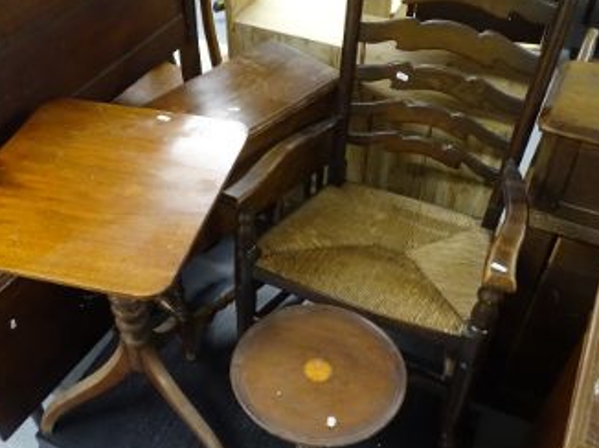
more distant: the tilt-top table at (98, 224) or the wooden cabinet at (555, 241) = wooden cabinet
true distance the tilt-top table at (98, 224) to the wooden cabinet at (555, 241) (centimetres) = 103
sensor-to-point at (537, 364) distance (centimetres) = 222
